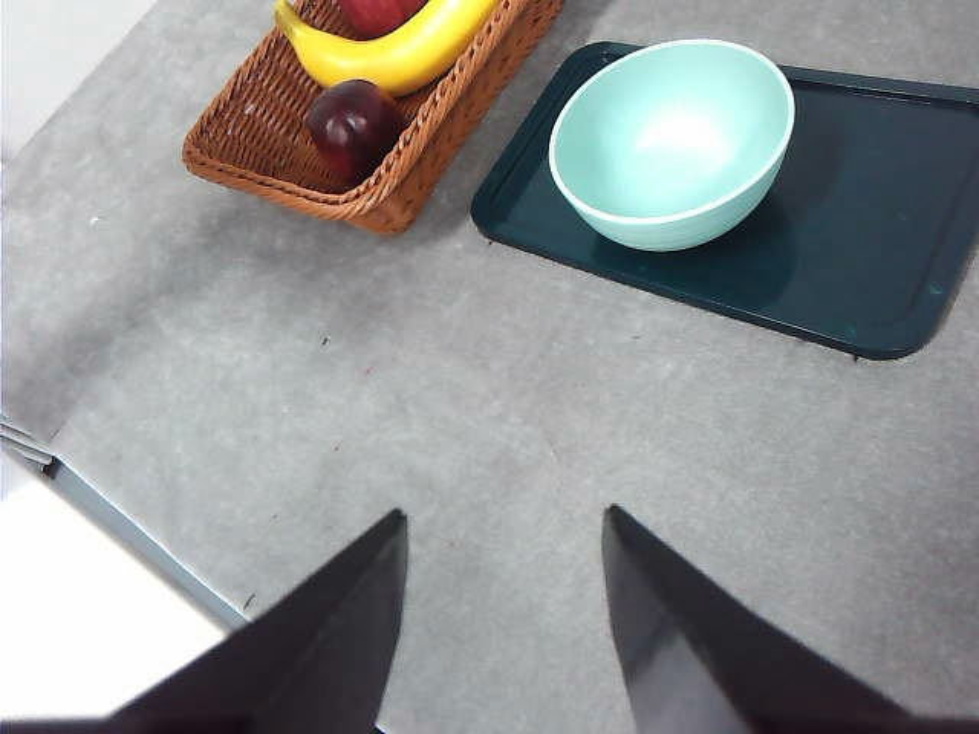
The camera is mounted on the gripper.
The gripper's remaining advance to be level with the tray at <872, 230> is nine inches.
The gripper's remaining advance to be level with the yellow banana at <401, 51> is sixteen inches.
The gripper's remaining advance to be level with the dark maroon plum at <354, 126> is fourteen inches.
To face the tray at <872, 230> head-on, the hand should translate seven inches right and zero inches up.
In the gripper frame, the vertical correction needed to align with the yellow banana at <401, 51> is four inches up.
